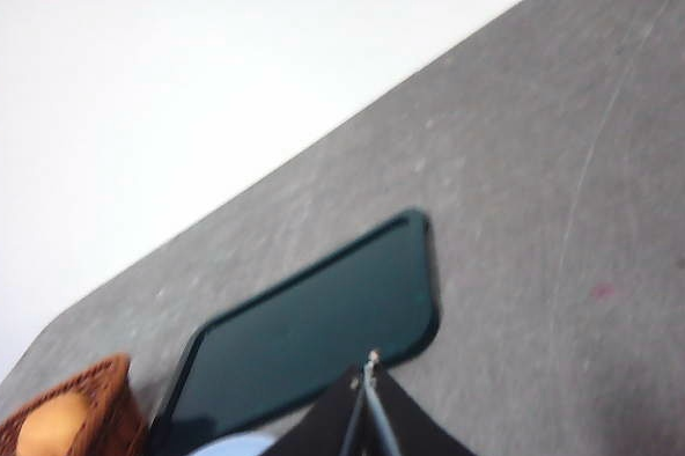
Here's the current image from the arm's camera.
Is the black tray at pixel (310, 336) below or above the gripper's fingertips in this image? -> In the image, the black tray at pixel (310, 336) is above the gripper's fingertips.
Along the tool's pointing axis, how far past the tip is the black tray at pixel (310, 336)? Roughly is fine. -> 25 centimetres ahead.
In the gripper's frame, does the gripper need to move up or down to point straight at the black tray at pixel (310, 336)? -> Move down.
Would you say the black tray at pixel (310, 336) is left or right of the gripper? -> I'm going with left.
